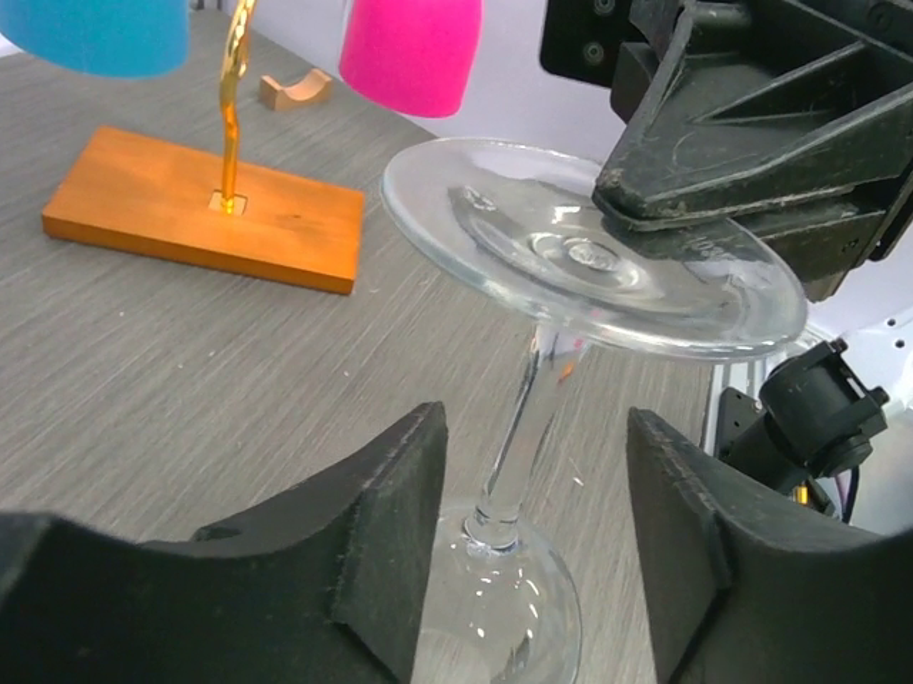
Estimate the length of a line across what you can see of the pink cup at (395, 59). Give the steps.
True span ~ 8.3 cm
Edge pixels: (341, 59), (472, 59)
Apparent span = 472 - 341 = 131 px
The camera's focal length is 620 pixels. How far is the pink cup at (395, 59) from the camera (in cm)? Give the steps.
Depth = focal length * true span / apparent span = 620 * 8.3 / 131 = 39.3 cm
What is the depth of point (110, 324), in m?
0.408
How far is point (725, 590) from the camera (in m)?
0.069
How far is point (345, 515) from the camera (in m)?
0.081
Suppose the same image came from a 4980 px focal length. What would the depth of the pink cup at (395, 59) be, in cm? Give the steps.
Depth = focal length * true span / apparent span = 4980 * 8.3 / 131 = 315.5 cm
